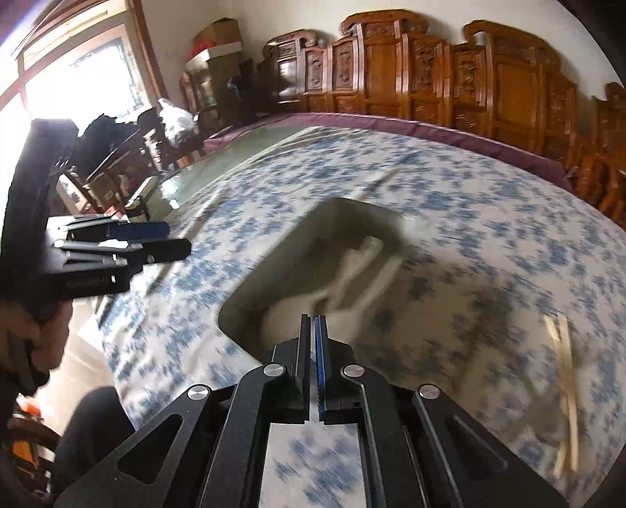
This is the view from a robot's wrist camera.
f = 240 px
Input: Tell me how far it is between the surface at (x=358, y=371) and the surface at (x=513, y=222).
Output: 0.38 m.
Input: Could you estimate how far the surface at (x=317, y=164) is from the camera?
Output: 0.50 m.
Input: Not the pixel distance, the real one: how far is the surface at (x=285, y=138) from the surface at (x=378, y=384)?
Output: 0.74 m.
